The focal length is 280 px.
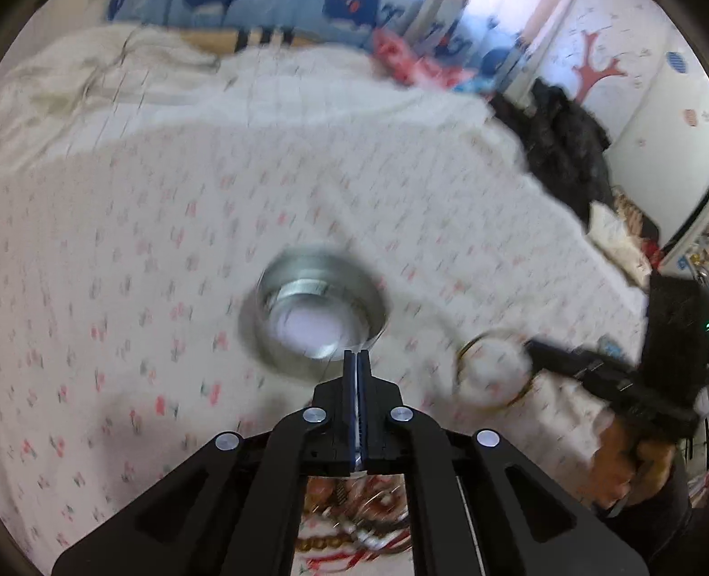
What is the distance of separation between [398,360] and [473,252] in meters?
0.20

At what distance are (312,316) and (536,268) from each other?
0.38 metres

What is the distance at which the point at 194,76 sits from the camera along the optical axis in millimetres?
414

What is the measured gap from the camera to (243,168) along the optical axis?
31.4 centimetres

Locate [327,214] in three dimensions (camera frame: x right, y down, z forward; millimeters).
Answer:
(-31, -85, 314)

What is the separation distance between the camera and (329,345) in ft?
0.72

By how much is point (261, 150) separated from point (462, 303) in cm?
33.1

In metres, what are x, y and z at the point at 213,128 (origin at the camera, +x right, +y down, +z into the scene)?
(-0.222, -0.254, 0.351)

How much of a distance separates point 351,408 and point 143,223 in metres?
0.27

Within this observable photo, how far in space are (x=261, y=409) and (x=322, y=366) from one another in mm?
55

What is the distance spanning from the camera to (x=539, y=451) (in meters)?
0.20

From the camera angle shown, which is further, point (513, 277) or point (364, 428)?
point (513, 277)

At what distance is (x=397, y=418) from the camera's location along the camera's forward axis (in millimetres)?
78

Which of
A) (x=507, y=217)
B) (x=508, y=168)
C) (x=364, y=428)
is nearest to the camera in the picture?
(x=364, y=428)

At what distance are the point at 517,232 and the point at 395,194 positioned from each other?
237mm

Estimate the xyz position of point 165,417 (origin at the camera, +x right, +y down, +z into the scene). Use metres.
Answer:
(-0.128, 0.088, 0.143)

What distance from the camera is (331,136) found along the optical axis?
41.0 centimetres

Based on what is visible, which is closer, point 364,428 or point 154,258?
point 364,428

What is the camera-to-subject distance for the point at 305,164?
0.35 m

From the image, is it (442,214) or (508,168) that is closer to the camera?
(442,214)

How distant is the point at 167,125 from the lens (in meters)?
0.31

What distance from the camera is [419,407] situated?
211 millimetres

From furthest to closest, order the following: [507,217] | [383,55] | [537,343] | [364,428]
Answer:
[383,55], [507,217], [537,343], [364,428]
